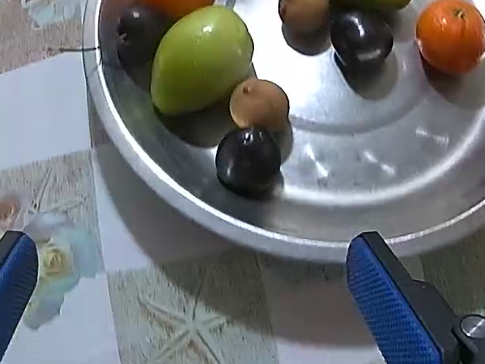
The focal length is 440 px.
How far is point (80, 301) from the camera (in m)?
0.183
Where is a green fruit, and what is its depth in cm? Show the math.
Location: (204, 54)
Opposite edges: (151, 83), (249, 34)
Apparent size = √((249 − 151)² + (83 − 34)²) = 110 px
Physical size ≈ 4.8 cm
Distance = focal length × physical size / apparent size = 440 × 4.8 / 110 = 19.2 cm
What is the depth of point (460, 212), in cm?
13.7
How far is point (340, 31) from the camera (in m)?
0.190
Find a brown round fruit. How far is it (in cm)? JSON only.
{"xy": [304, 5], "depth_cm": 19.6}
